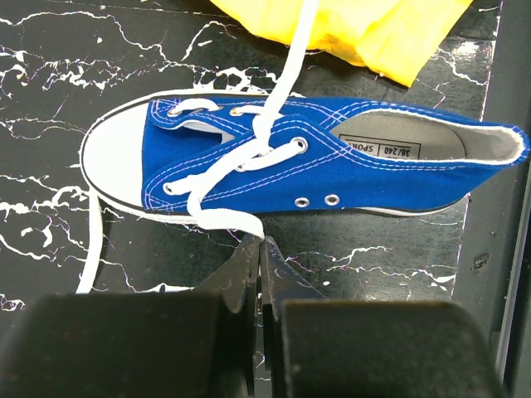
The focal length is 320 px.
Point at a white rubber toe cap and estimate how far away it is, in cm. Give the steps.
Location: (111, 151)
Edge pixels: (110, 197), (115, 113)
Apparent size = √((115 - 110)² + (197 - 113)²) = 84 px
True size ≈ 5.6 cm
Distance from the camera = focal length · true size / apparent size = 320 · 5.6 / 84 = 21.3 cm
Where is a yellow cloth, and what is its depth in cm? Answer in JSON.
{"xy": [390, 36], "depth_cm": 20.6}
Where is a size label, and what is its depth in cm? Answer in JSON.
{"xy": [375, 147], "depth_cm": 20.4}
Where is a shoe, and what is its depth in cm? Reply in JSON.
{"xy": [211, 159], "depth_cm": 18.0}
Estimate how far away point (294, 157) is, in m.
0.17
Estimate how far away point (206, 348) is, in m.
0.03
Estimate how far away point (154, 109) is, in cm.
20.6
